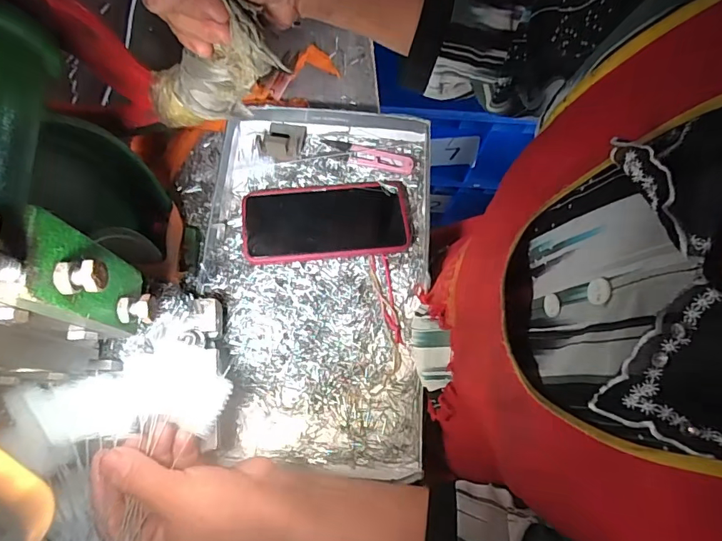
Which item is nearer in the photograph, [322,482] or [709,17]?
[709,17]

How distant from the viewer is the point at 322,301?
0.436m

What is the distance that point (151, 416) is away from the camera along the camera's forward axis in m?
0.326

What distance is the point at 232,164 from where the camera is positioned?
19.00 inches

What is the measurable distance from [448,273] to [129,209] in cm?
28.6

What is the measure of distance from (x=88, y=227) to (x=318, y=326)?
8.53 inches

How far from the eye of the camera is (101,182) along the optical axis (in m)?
0.369

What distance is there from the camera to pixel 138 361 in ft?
1.101

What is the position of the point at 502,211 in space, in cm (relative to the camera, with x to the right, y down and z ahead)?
(9.7, -4.1, 31.3)

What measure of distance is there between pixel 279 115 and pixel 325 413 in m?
0.308

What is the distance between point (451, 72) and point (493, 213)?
0.393 ft

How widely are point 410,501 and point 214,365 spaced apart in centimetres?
17.8

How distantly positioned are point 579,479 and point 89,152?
1.222 feet

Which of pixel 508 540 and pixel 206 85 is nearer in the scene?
pixel 508 540

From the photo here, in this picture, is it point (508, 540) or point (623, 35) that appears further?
point (508, 540)

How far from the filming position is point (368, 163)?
19.19 inches

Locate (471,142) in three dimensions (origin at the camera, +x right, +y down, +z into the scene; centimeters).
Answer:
(20.8, -24.1, 85.7)

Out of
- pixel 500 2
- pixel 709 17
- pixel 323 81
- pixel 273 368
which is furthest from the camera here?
pixel 323 81

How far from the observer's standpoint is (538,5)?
308mm

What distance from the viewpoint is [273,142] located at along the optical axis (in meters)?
0.461

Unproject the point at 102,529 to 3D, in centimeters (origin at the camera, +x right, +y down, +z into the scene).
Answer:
(-15.9, 16.0, 28.0)

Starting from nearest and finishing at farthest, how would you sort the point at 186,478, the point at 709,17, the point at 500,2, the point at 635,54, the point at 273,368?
1. the point at 709,17
2. the point at 635,54
3. the point at 186,478
4. the point at 500,2
5. the point at 273,368

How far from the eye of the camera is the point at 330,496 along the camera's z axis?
29.6 centimetres
